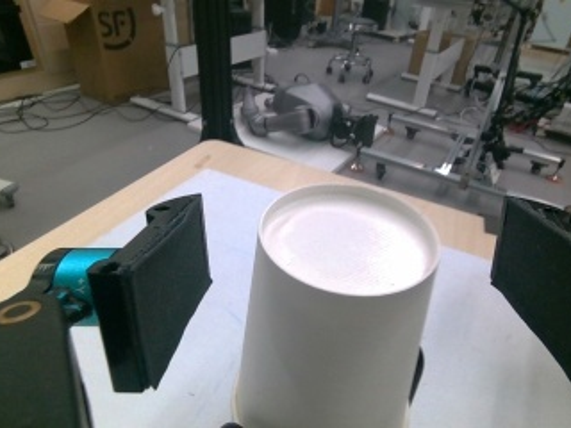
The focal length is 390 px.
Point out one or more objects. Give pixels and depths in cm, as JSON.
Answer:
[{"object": "top cup", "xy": [343, 295], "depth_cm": 10.0}]

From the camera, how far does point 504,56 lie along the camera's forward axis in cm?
150.6

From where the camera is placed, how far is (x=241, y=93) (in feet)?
8.24

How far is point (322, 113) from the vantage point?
188.6 centimetres

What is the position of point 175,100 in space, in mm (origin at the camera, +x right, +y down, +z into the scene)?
(-596, -621, 2171)

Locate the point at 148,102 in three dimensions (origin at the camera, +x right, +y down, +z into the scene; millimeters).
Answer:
(-782, -644, 2297)

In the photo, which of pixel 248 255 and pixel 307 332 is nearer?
pixel 307 332

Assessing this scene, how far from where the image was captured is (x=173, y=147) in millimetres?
1946

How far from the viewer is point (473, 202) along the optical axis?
1.69 m

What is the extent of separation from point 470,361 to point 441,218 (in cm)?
22.7

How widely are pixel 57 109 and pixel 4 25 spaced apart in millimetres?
479

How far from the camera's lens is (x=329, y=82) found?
2929mm

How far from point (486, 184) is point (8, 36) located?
2.58 metres

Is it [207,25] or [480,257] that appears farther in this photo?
[207,25]

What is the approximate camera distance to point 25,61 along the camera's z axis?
7.521 ft

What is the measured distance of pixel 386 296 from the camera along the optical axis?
101mm

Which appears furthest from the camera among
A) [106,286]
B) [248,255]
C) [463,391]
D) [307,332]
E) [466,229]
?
[466,229]

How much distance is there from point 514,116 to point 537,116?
190 millimetres
